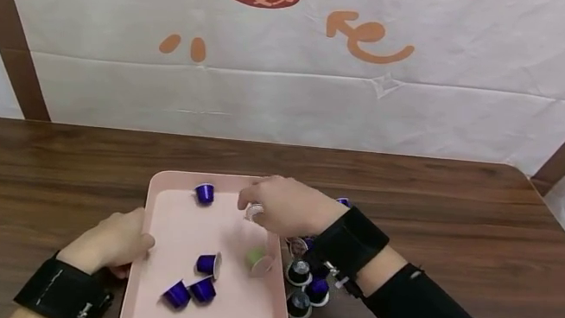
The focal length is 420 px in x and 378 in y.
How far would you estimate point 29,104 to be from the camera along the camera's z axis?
66.8cm

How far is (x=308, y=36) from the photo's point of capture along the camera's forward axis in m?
0.61

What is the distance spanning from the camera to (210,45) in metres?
0.59

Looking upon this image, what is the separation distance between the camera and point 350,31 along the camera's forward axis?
60.8 centimetres

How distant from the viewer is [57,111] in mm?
684

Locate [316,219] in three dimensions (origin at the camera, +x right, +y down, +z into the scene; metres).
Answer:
(0.033, 0.068, 0.444)

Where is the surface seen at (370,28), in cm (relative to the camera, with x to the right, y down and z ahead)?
(13.1, -21.6, 61.0)

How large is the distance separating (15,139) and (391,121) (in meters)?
0.65

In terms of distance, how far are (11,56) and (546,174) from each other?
3.258 ft

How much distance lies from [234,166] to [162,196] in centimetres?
13.4

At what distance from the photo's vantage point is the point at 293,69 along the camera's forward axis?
651mm

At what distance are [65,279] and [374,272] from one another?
0.994 feet

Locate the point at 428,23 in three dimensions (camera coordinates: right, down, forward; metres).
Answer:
(0.214, -0.222, 0.611)

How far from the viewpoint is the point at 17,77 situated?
0.61 metres

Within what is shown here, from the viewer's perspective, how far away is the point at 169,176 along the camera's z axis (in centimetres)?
62.9

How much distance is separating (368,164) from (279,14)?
360 mm

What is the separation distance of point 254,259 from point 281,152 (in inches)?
9.53

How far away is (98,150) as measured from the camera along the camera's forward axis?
2.248ft
